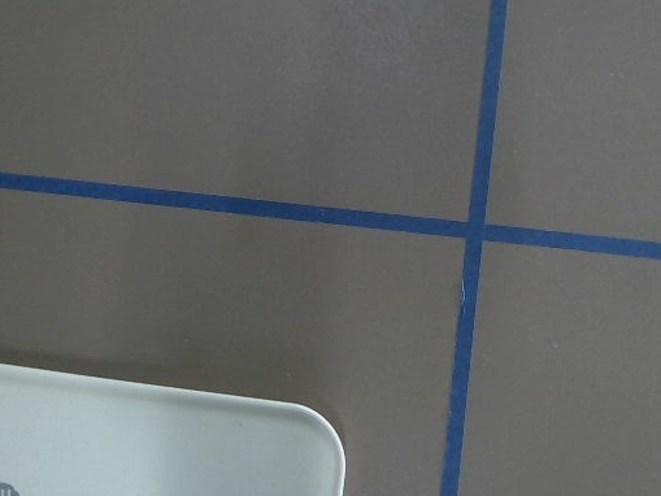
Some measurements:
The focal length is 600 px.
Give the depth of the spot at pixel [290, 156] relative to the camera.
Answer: 36.8 centimetres
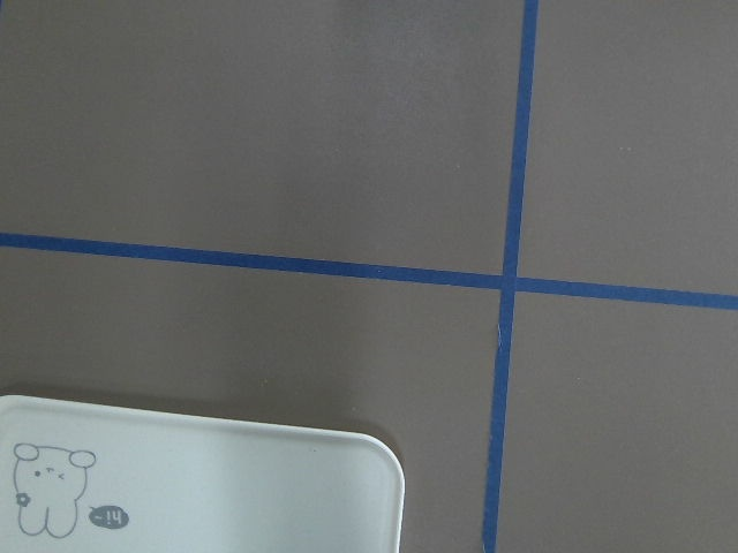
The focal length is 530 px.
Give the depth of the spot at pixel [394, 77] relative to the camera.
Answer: 38.8 centimetres
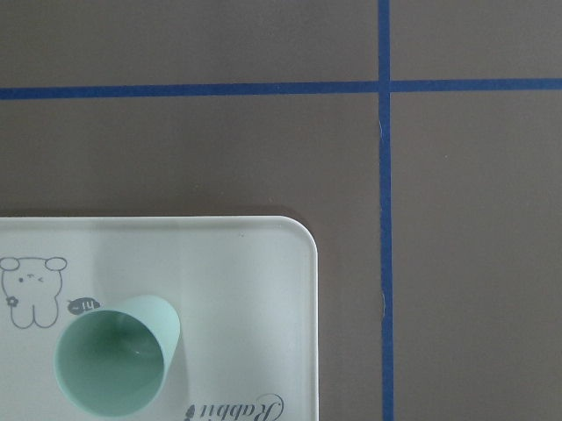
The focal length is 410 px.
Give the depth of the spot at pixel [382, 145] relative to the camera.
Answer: 35.5 centimetres
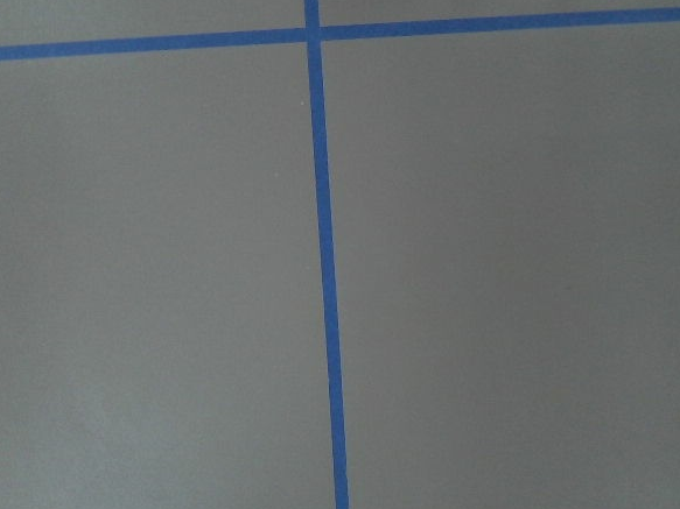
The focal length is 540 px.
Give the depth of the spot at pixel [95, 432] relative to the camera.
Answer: 41.6 centimetres
